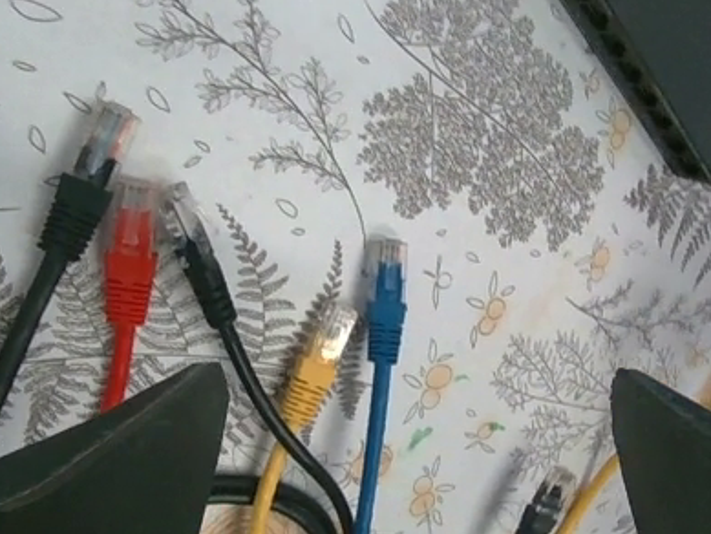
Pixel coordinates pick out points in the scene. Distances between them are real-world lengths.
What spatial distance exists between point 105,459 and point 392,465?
8.12 inches

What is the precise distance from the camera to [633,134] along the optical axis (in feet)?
0.99

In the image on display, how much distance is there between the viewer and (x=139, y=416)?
0.375 feet

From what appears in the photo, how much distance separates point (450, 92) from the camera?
0.25 metres

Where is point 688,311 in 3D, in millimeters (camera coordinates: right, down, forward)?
(174, 23, 359)

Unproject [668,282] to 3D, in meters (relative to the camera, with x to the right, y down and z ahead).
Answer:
(0.155, 0.008, 0.344)

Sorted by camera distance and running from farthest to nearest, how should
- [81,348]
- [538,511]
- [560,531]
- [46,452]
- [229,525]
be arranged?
[560,531] → [538,511] → [229,525] → [81,348] → [46,452]

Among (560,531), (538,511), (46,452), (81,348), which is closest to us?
(46,452)

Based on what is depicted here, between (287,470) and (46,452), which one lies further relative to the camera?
(287,470)

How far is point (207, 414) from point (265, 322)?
0.10 meters

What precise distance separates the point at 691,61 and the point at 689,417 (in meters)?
0.21

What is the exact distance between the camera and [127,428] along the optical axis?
0.358ft

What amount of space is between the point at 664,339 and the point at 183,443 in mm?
296

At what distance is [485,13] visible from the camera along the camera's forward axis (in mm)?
250

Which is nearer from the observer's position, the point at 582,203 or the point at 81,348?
the point at 81,348

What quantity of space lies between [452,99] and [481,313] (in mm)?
88

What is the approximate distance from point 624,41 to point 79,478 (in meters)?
0.24

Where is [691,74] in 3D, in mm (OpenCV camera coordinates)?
(132, -76, 272)

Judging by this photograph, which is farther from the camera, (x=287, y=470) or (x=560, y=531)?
(x=560, y=531)

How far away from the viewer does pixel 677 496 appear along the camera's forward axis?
4.20 inches

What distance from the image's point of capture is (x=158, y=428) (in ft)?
0.38

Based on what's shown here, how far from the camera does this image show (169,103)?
8.29 inches

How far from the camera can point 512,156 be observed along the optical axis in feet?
0.90
